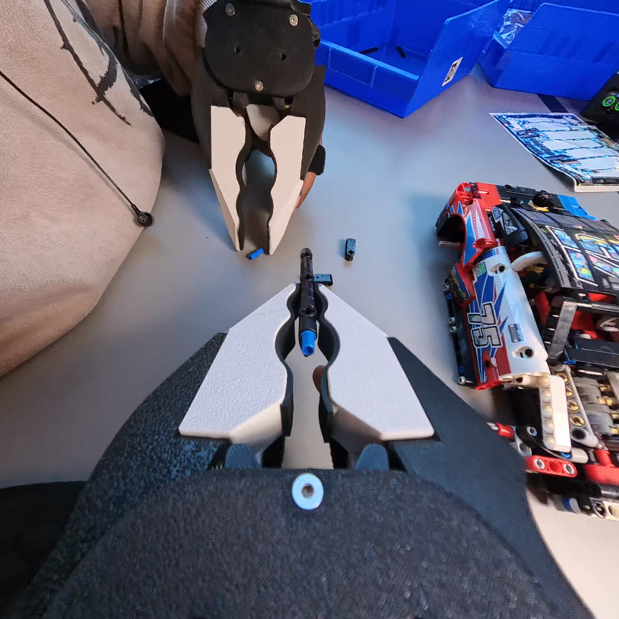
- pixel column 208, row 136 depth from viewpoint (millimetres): 189
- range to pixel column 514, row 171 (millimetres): 334
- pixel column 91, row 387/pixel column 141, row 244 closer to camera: pixel column 91, row 387
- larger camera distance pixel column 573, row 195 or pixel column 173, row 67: pixel column 573, row 195
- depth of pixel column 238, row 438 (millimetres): 63
